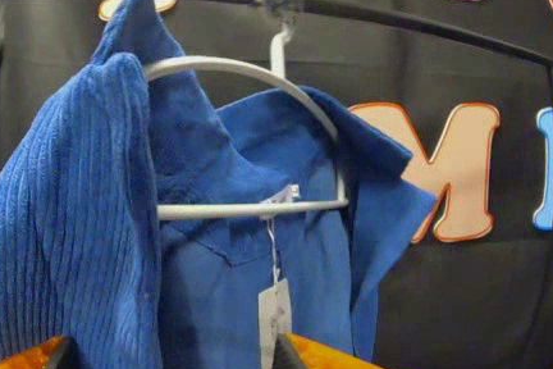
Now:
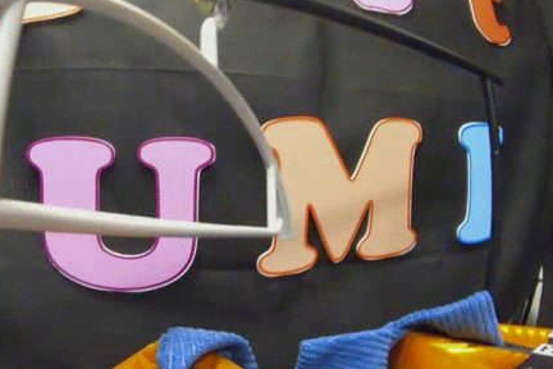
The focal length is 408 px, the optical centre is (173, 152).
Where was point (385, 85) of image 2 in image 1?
[464, 70]
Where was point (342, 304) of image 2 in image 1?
[416, 284]
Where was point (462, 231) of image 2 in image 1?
[538, 216]
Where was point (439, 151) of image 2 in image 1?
[517, 136]
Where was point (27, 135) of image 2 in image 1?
hidden
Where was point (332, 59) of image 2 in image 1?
[411, 45]
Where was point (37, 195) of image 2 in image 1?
hidden
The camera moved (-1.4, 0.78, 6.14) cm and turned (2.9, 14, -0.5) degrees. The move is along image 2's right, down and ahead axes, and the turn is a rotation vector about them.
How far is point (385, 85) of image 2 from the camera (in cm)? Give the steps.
In image 1: (464, 70)
Lens distortion: too large to triangulate
Depth ≈ 67.8 cm
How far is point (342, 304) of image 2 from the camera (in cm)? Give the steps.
In image 1: (416, 284)
Lens distortion: too large to triangulate
Depth ≈ 61.6 cm
